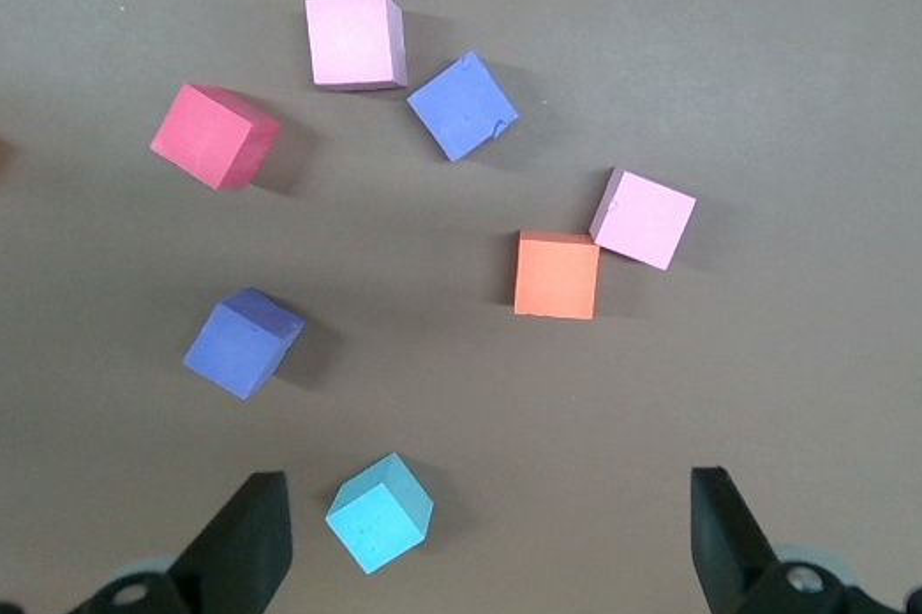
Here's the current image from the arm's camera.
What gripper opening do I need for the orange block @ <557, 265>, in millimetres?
61 mm.

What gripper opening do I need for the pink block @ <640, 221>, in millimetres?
67 mm.

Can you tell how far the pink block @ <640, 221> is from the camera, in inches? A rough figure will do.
20 in.

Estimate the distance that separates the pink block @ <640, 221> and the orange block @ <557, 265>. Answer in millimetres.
72 mm.

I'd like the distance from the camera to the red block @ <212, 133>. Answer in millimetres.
512 mm.

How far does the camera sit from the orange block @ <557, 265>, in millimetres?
525 mm.

